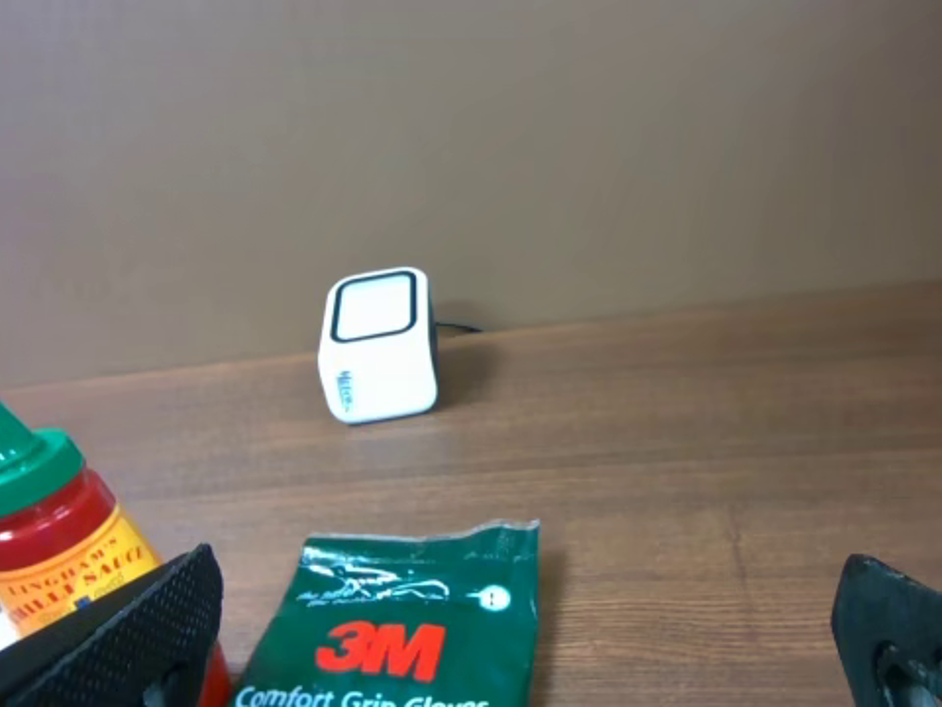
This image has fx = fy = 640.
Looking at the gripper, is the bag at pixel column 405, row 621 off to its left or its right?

left

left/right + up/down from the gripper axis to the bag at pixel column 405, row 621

6.0 cm to the left; 17.5 cm down

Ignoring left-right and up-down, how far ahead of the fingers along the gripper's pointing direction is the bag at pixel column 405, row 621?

roughly 15.2 cm

